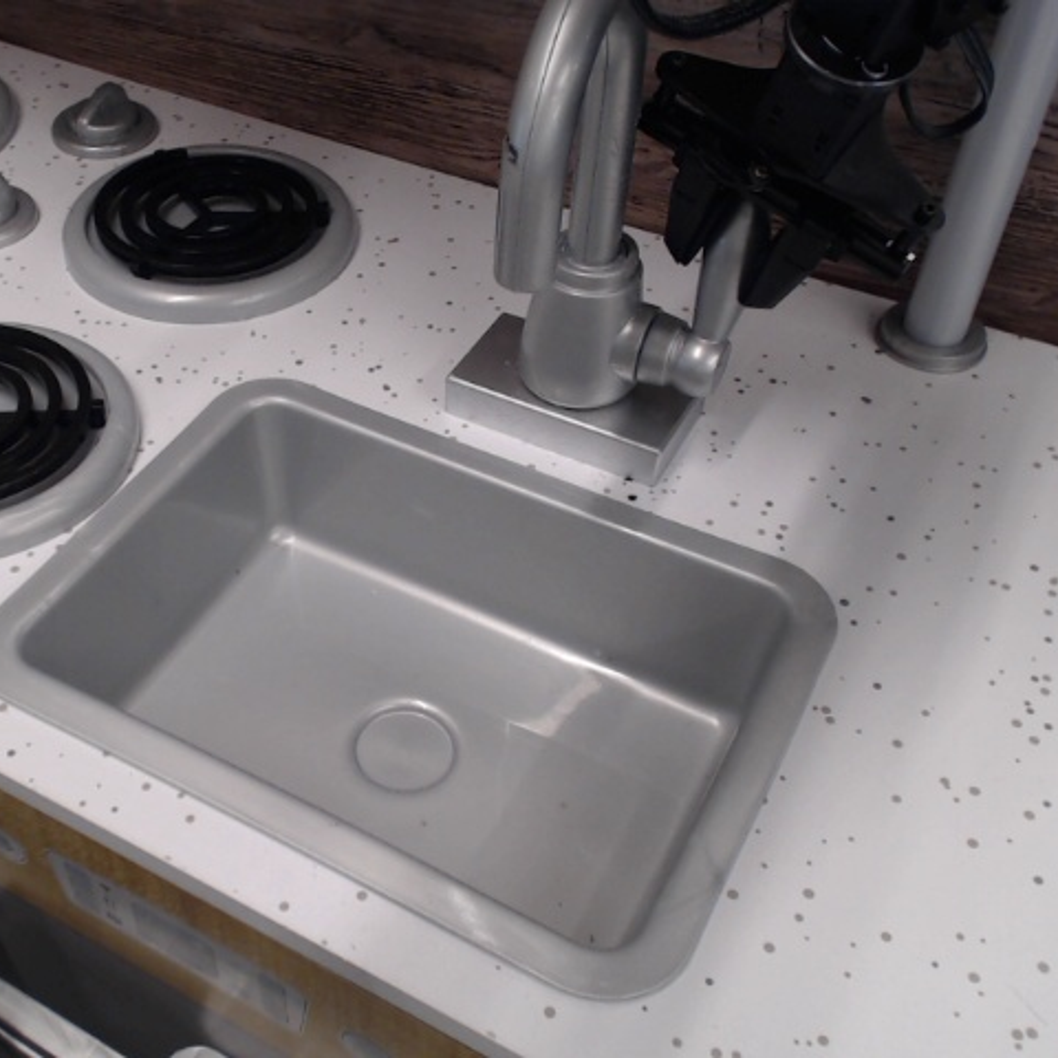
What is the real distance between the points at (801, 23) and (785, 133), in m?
0.04
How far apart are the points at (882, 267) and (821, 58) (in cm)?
8.5
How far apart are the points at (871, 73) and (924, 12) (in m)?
0.02
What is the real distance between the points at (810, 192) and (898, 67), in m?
0.06
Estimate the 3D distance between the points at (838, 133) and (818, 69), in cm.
2.9
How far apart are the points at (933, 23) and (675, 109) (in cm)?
10.6
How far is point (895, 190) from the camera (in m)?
0.42
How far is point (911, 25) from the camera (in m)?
0.37
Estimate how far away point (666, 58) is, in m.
0.43
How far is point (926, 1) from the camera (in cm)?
36.0
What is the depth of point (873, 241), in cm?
43.4
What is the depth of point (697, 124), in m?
0.45
